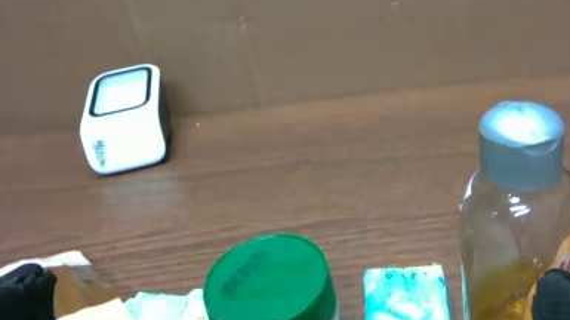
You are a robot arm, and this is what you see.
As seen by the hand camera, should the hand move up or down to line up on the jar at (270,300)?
Down

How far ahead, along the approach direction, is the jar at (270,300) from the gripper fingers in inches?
3.9 inches

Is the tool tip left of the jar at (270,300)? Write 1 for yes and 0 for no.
0

